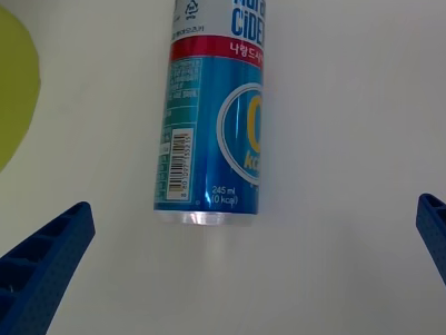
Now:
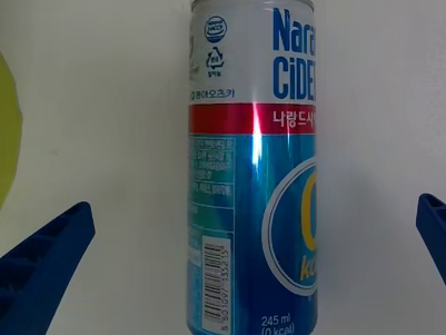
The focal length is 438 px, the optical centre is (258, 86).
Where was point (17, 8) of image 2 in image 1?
[46, 4]
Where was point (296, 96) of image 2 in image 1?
[247, 36]
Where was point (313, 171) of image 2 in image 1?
[257, 94]
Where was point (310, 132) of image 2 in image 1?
[257, 66]
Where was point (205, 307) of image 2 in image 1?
[169, 182]
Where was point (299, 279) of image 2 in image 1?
[243, 166]
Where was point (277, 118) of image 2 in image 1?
[233, 47]
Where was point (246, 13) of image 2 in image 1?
out of view
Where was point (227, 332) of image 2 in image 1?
[185, 197]
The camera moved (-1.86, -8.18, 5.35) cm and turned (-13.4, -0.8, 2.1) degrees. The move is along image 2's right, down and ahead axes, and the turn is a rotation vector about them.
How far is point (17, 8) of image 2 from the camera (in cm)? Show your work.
In image 1: (46, 4)
Lens distortion: small
Without the rotation = (46, 4) rotated by (13.4, 0.8, -2.1) degrees = (33, -99)
Disparity in y = -99 − 8 = -107 px
Pixels from centre = -99 − 86 = -185 px
Depth = (focal length × move down − pixels from centre × move ahead) / disparity = (438 × (-8.18) − (-185) × 5.35) / (-107) = (-3582.84 − (-989.75)) / (-107) = -2593.09 / (-107) = 24.2 cm
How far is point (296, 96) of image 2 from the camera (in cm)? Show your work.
In image 1: (247, 36)
Lens distortion: small
Without the rotation = (247, 36) rotated by (13.4, 0.8, -2.1) degrees = (249, -72)
Disparity in y = -72 − 96 = -168 px
Pixels from centre = -72 − 86 = -158 px
Depth = (focal length × move down − pixels from centre × move ahead) / disparity = (438 × (-8.18) − (-158) × 5.35) / (-168) = (-3582.84 − (-845.3)) / (-168) = -2737.54 / (-168) = 16.3 cm
